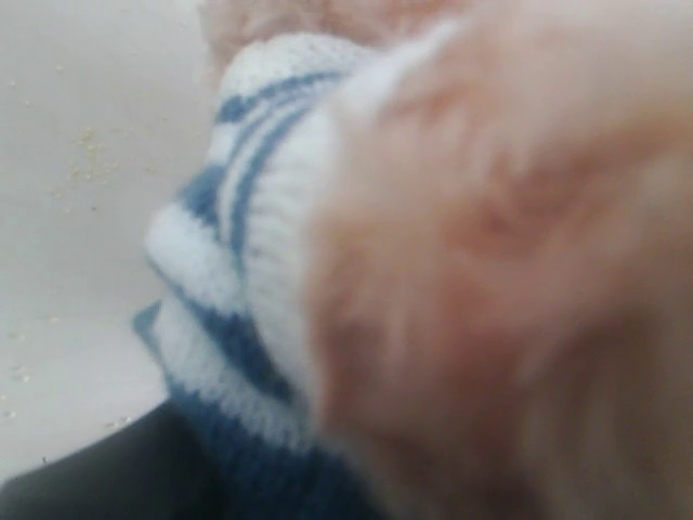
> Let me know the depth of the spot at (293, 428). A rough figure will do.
3 inches
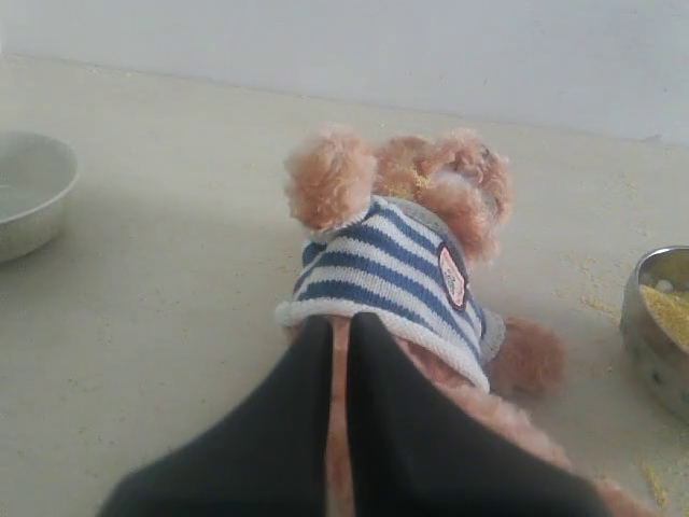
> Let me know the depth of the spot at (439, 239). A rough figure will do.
11 inches
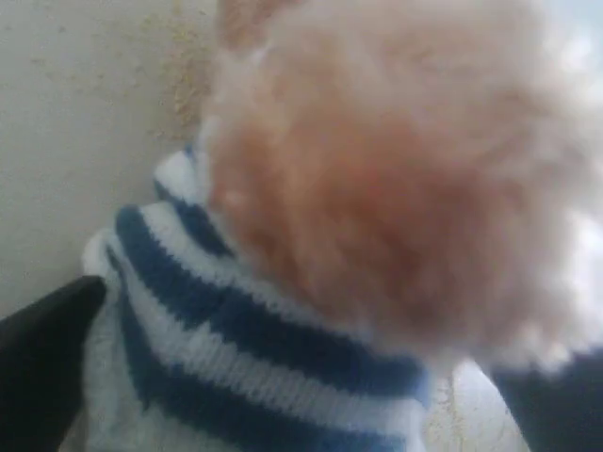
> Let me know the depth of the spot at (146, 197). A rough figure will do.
7 inches
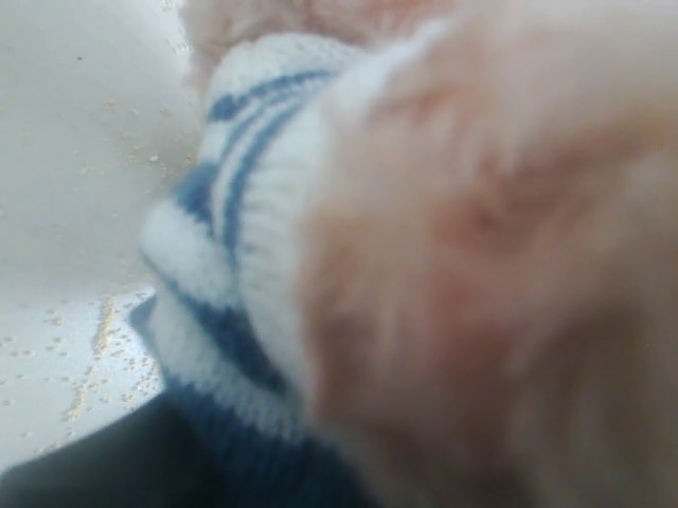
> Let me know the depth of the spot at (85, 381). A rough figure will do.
9 inches
